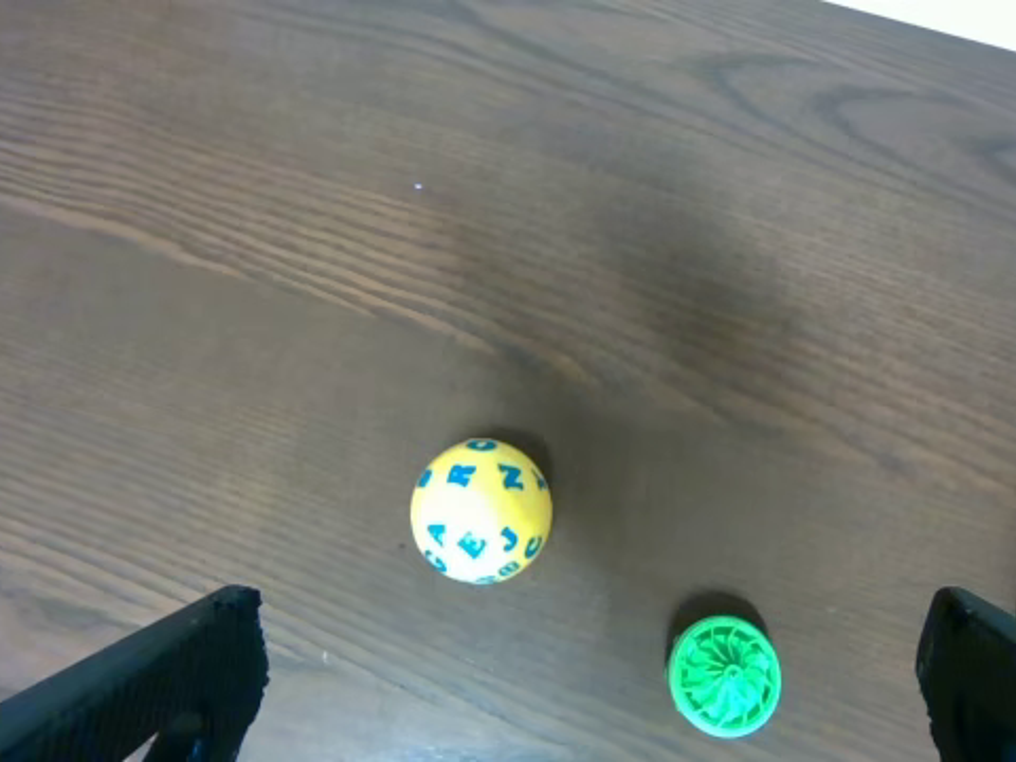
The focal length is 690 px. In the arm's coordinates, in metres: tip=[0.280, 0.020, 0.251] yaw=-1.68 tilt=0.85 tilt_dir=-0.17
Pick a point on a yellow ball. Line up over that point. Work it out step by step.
Yellow ball: pixel (481, 511)
Where the gripper would land: (540, 656)
Gap right in the picture ≈ -0.028 m
Gap up in the picture ≈ 0.057 m
Picture right, in the arm's axes = (cos(yaw), sin(yaw)) = (cos(-1.68), sin(-1.68)) = (-0.109, -0.994)
Picture up, in the arm's axes = (-sin(yaw), cos(yaw)) = (0.994, -0.109)
Move = gap right * picture right + gap up * picture up = -0.028 * (-0.109, -0.994) + 0.057 * (0.994, -0.109) = (0.060, 0.022) m
Target = tip + move = (0.280, 0.020) + (0.060, 0.022) = (0.340, 0.042) m
Length of the move = sqrt(0.060^2 + 0.022^2) = 0.064 m
Lined up to begin with (within 0.02 m)? 0.064 >= 0.02, so no
